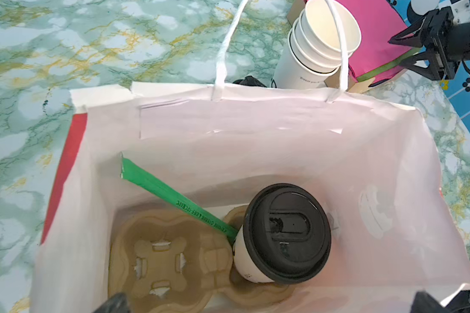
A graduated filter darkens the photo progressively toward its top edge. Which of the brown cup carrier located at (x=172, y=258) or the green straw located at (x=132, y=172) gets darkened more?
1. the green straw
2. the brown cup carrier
1

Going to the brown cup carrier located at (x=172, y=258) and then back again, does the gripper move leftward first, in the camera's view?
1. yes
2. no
1

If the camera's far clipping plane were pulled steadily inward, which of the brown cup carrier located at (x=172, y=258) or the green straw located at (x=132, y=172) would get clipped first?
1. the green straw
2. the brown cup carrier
2

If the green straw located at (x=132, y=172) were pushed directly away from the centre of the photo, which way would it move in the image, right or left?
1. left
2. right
1

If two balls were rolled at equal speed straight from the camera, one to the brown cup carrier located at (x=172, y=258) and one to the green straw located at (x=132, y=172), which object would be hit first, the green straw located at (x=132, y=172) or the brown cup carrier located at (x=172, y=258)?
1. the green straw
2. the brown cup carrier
1

